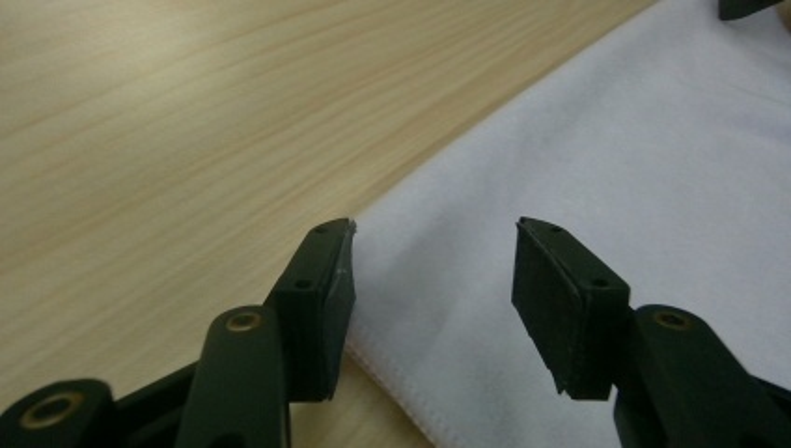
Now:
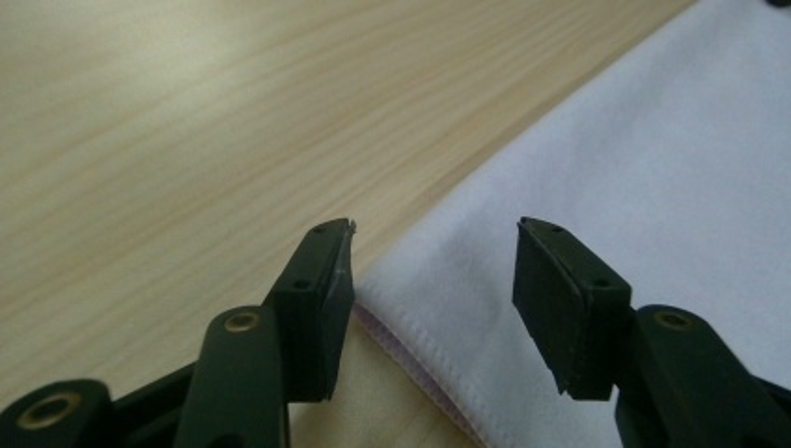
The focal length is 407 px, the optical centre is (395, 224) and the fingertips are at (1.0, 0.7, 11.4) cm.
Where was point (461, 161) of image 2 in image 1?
[412, 156]
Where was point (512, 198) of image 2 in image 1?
[455, 192]
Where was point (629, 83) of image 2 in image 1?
[573, 85]
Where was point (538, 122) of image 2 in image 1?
[487, 120]
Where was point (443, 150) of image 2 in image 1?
[395, 144]
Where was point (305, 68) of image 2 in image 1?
[261, 61]
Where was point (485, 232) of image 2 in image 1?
[429, 226]
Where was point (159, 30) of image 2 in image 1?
[111, 18]
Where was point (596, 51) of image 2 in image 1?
[546, 54]
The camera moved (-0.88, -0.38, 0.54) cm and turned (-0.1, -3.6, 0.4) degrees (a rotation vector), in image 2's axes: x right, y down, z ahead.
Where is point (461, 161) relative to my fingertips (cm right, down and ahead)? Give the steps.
In image 1: (412, 156)
Lens distortion: small
With the camera's turn undone = (412, 156) rotated by (0.1, 3.6, -0.4) degrees = (437, 155)
Disparity in x = 437 - 461 = -24 px
Pixels from centre = 437 - 395 = 42 px
Depth = (focal length × move right - pixels from centre × move ahead) / disparity = (407 × (-0.88) - 42 × 0.54) / (-24) = (-358.16 - 22.68) / (-24) = -380.84 / (-24) = 15.9 cm
Right of the camera = (x - centre x) × depth / focal length = (461 - 395) × 15.9 / 407 = 2.6 cm
Down from the camera = (y - centre y) × depth / focal length = (161 - 224) × 15.9 / 407 = -2.5 cm
From the fingertips = (right, down, depth) - fingertips = (2.6, -2.5, 15.9) - (1.0, 0.7, 11.4) = (1.6, -3.2, 4.5) cm
Between the fingers? no
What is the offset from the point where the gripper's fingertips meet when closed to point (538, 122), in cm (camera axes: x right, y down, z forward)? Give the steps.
In image 1: (487, 120)
Lens distortion: small
With the camera's turn undone = (487, 120) rotated by (0.1, 3.6, -0.4) degrees = (514, 117)
Disparity in x = 514 - 538 = -24 px
Pixels from centre = 514 - 395 = 119 px
Depth = (focal length × move right - pixels from centre × move ahead) / disparity = (407 × (-0.88) - 119 × 0.54) / (-24) = (-358.16 - 64.26) / (-24) = -422.42 / (-24) = 17.6 cm
Right of the camera = (x - centre x) × depth / focal length = (538 - 395) × 17.6 / 407 = 6.2 cm
Down from the camera = (y - centre y) × depth / focal length = (122 - 224) × 17.6 / 407 = -4.4 cm
From the fingertips = (right, down, depth) - fingertips = (6.2, -4.4, 17.6) - (1.0, 0.7, 11.4) = (5.2, -5.1, 6.2) cm
Between the fingers? no
